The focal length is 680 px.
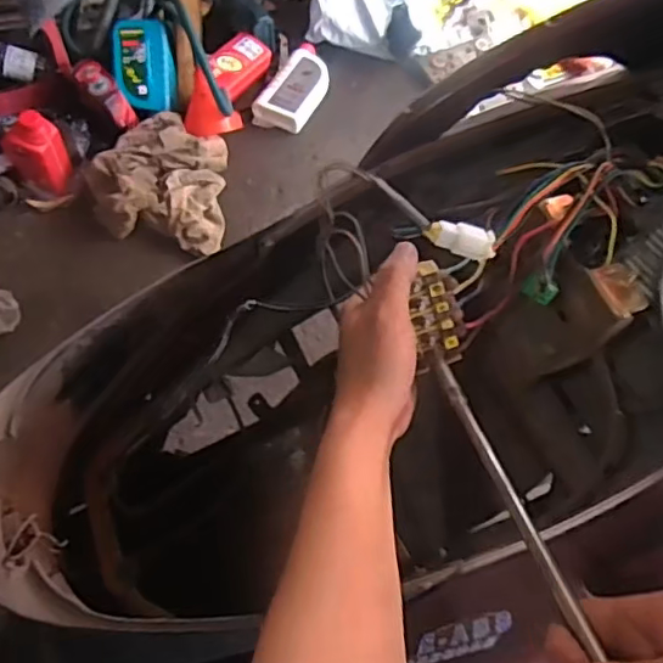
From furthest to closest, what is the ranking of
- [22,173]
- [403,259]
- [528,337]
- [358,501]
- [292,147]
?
1. [292,147]
2. [22,173]
3. [528,337]
4. [403,259]
5. [358,501]

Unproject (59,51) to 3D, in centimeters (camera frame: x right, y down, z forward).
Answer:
(-54.5, -56.1, 128.7)

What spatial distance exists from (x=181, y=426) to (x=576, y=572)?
79.9 cm

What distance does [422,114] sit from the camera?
56.2 cm

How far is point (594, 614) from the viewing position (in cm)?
34.5

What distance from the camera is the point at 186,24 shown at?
4.037 feet

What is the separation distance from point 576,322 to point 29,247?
1126 mm

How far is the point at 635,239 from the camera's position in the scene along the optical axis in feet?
1.504

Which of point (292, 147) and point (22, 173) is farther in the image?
point (292, 147)

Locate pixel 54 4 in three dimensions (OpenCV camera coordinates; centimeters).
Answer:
(-48.9, -57.9, 113.0)

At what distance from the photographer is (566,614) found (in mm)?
347

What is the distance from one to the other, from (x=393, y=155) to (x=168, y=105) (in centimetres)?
98.5

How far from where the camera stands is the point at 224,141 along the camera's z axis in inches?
54.86

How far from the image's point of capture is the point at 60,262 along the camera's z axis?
130.3cm

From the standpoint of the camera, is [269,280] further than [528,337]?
Yes

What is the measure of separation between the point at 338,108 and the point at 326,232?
1.112 m

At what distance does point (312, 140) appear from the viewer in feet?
4.816

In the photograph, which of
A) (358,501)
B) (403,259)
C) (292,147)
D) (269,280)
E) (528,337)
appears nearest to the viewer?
(358,501)

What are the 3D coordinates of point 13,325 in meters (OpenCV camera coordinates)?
(-0.579, -0.010, 1.190)

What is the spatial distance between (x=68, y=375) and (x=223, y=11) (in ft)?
4.370

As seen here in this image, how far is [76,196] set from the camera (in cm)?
133.8

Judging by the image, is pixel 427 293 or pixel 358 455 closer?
pixel 358 455

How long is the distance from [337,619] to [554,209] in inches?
11.72
